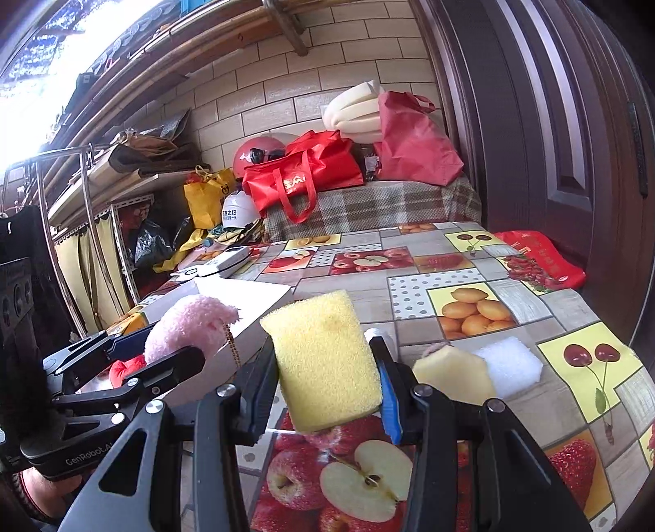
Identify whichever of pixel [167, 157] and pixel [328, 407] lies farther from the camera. pixel [167, 157]
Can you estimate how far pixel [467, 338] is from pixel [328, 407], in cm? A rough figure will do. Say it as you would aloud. twenty-two centimetres
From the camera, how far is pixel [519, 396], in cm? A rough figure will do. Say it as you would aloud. fifteen centimetres
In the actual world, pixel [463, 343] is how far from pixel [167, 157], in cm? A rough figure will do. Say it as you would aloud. one hundred twenty-seven centimetres
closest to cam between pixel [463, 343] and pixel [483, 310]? pixel [463, 343]
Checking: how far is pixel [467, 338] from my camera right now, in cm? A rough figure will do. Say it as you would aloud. twenty-four centimetres
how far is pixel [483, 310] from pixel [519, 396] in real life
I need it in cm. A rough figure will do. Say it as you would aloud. fourteen centimetres
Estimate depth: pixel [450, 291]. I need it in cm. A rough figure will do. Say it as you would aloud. thirty-three centimetres
